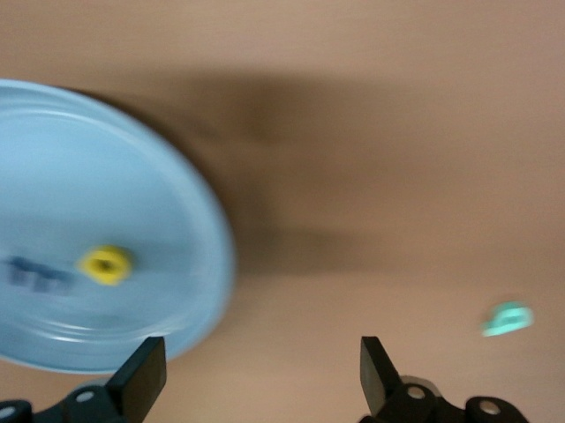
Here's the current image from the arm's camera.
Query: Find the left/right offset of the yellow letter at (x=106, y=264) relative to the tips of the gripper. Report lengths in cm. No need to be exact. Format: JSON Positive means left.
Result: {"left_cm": 11}
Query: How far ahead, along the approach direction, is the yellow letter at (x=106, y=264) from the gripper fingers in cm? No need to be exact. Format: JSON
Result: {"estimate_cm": 6}
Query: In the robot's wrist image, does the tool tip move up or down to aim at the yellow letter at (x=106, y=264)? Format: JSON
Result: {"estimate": "up"}
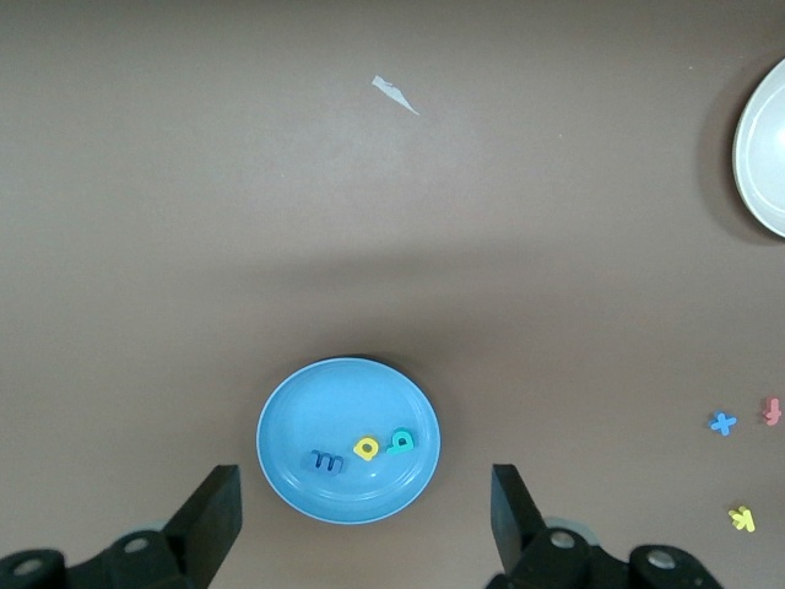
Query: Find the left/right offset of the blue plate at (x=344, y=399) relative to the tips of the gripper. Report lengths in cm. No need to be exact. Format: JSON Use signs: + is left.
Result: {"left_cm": 5}
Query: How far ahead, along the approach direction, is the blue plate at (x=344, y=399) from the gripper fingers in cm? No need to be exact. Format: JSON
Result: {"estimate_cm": 35}
